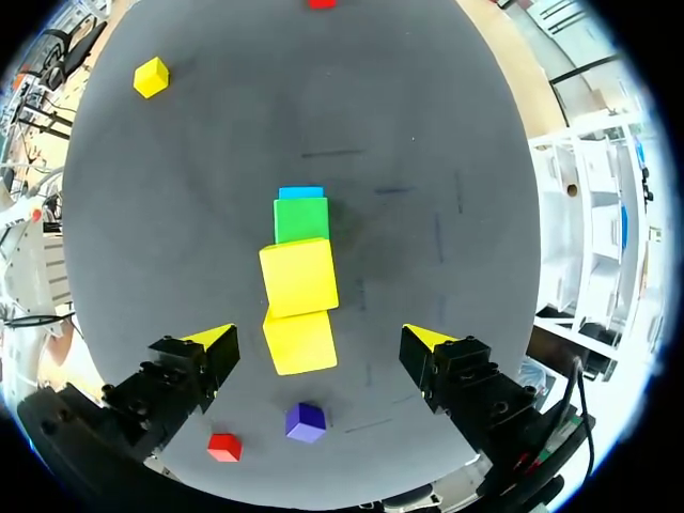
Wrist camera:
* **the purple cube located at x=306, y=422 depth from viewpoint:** 168 mm
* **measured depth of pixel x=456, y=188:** 191 mm
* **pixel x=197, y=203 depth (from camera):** 166 mm
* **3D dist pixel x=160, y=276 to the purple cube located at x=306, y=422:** 194 mm
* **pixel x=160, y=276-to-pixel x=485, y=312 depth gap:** 43 mm
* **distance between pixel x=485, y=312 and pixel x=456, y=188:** 147 mm
